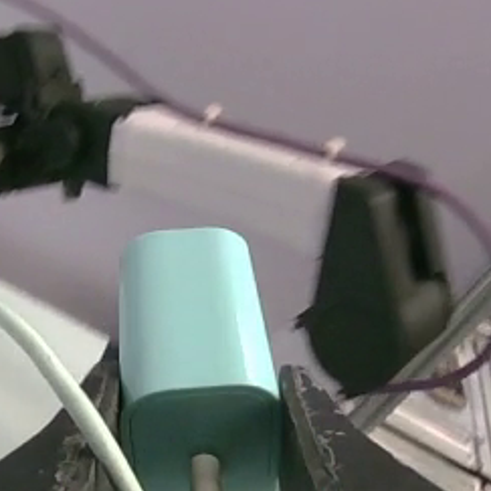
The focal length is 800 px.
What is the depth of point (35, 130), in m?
0.585
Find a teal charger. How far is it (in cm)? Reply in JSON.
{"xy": [201, 390], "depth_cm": 12.7}
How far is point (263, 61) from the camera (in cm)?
75.7
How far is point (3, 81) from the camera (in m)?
0.598
